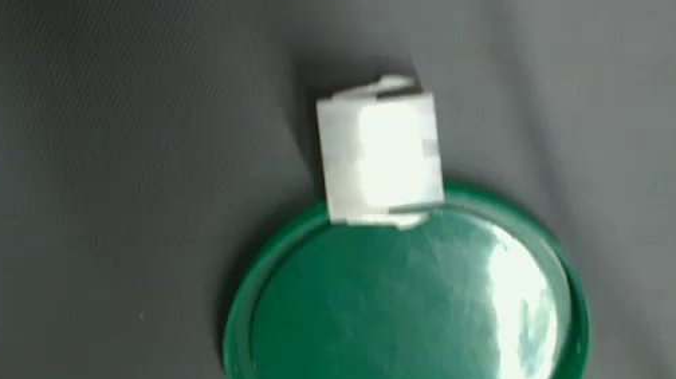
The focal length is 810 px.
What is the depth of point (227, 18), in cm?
17.5
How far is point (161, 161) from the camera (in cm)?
18.6
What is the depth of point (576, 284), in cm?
19.5
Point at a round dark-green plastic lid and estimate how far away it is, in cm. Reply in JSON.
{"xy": [423, 347], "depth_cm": 20.2}
